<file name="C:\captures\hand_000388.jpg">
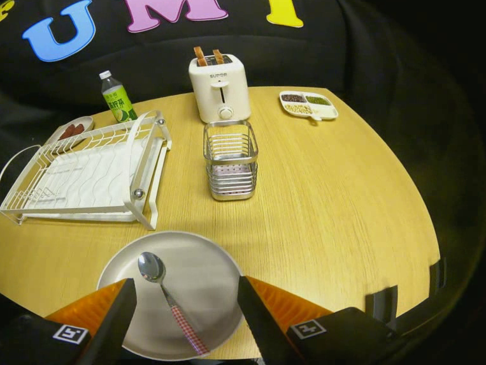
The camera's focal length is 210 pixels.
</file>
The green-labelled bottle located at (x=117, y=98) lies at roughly 0.411 metres from the camera.
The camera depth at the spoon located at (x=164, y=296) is 0.208 metres.
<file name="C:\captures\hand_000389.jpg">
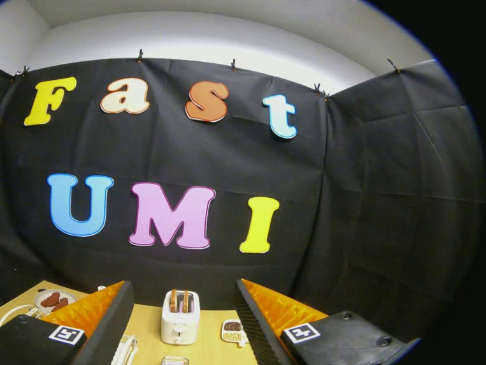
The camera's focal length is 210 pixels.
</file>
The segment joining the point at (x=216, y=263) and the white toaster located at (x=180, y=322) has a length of 0.396 metres.
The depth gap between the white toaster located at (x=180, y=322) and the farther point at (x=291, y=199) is 0.543 metres.
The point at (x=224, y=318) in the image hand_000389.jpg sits 0.670 metres from the camera.
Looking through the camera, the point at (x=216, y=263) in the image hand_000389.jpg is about 0.840 metres away.
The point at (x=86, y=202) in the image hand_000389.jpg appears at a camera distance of 0.671 metres.
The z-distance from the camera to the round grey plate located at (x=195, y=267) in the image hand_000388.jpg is 0.235 metres.
